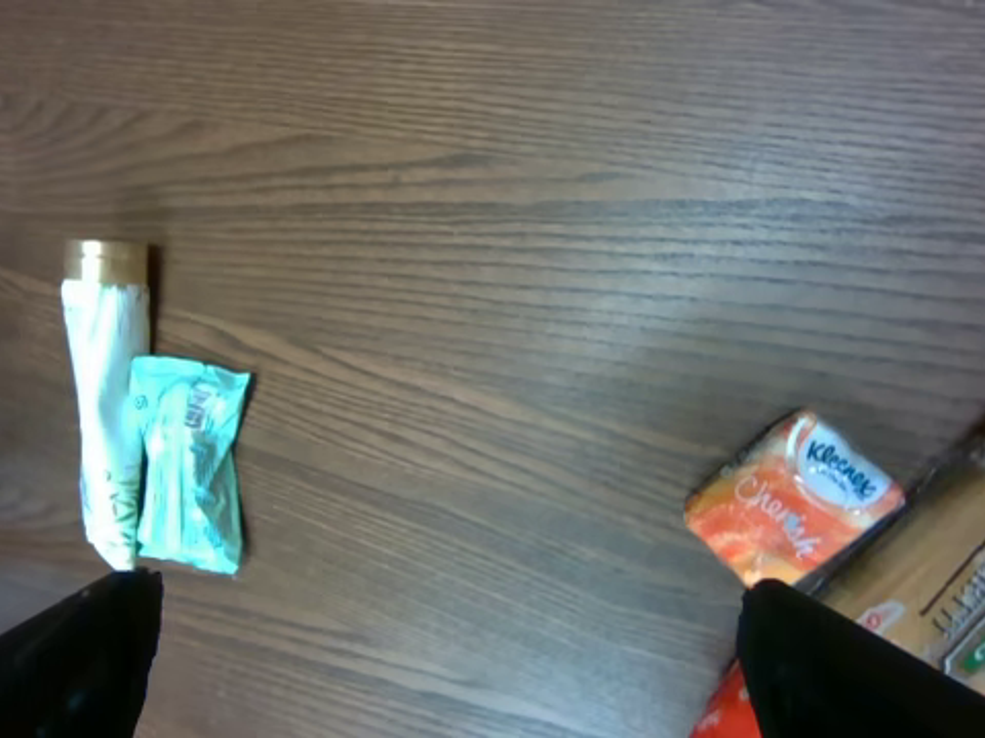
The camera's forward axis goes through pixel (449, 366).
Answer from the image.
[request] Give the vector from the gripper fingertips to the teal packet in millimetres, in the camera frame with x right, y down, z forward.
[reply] -155, -16, 302
